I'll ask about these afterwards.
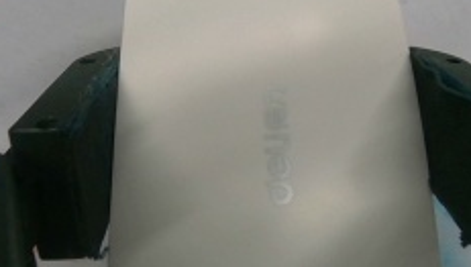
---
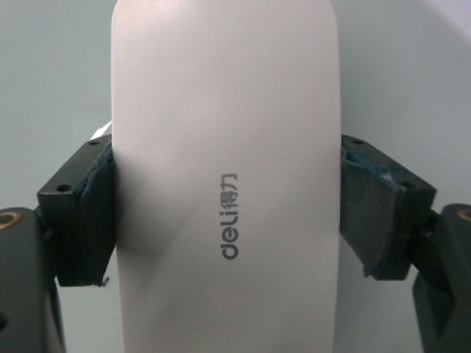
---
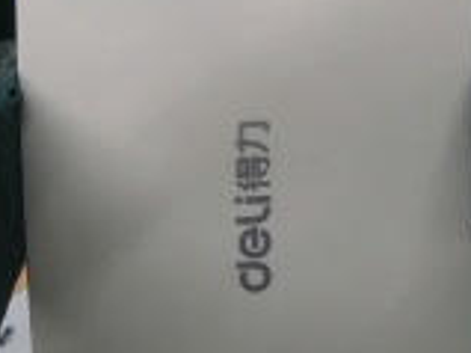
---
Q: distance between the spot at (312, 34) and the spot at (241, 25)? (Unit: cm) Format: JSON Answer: {"estimate_cm": 1.1}
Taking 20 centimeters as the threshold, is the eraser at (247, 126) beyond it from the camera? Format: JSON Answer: {"estimate": false}
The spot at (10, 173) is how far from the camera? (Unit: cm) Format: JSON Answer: {"estimate_cm": 9.3}
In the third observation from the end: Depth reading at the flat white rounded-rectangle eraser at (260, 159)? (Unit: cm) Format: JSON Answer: {"estimate_cm": 9.5}
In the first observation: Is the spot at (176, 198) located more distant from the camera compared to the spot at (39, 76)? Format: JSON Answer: {"estimate": false}
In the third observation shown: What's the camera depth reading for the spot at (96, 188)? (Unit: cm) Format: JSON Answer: {"estimate_cm": 9.8}
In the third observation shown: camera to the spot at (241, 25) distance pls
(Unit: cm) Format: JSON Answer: {"estimate_cm": 9.6}
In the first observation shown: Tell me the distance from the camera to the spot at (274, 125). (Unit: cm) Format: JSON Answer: {"estimate_cm": 9.7}
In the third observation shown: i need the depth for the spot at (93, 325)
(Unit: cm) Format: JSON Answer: {"estimate_cm": 10.2}
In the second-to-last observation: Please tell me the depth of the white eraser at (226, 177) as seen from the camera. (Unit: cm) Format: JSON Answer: {"estimate_cm": 9.9}
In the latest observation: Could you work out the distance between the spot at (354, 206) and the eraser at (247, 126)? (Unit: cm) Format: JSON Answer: {"estimate_cm": 2.1}
